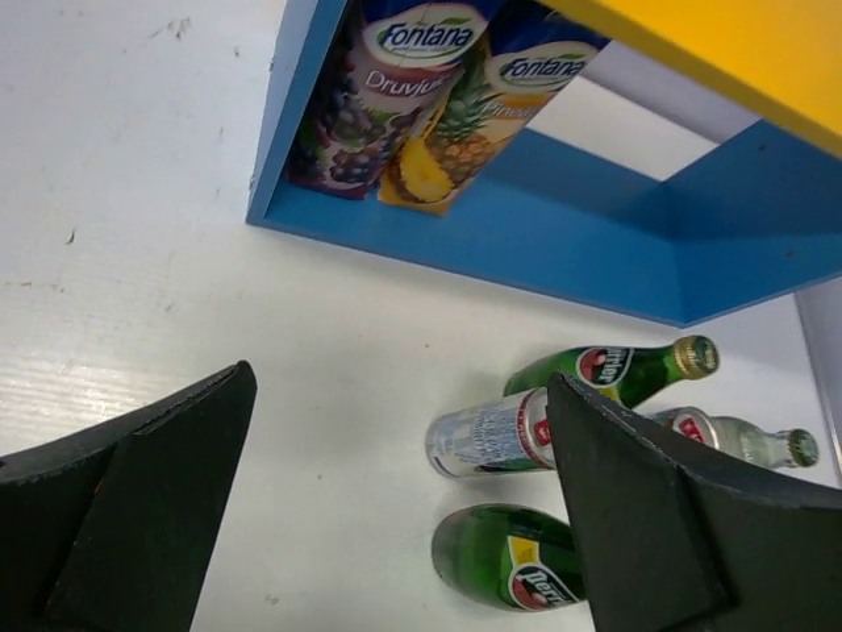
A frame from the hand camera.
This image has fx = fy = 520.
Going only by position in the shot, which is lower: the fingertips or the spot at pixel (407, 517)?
In the shot, the spot at pixel (407, 517) appears lower than the fingertips.
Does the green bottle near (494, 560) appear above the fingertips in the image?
No.
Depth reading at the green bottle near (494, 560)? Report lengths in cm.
Looks like 32.2 cm.
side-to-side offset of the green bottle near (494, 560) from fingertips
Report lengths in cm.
Looks like 5.3 cm right.
